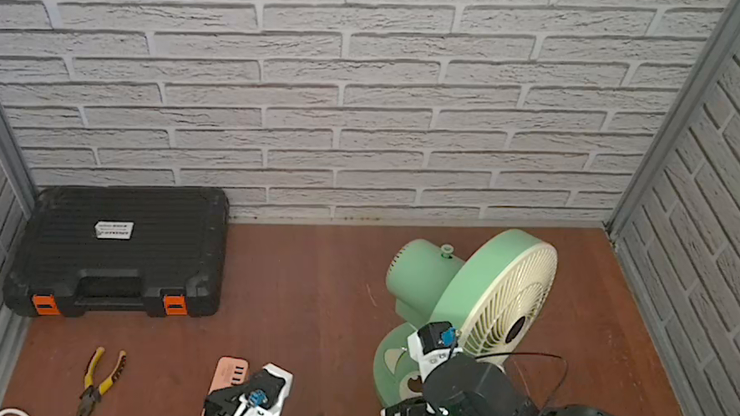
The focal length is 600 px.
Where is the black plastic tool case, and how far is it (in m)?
(119, 248), 1.095 m
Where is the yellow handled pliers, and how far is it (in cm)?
(91, 393), 97.5 cm
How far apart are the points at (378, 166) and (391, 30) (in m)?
0.27
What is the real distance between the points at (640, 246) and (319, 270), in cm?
64.1
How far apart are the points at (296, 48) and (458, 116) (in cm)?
31.6
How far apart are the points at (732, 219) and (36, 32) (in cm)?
112.9
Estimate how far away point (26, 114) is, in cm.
107.3
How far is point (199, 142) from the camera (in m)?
1.11
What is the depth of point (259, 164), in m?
1.16
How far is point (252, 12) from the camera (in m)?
0.93
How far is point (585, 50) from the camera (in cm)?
97.6
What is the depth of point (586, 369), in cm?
102.5
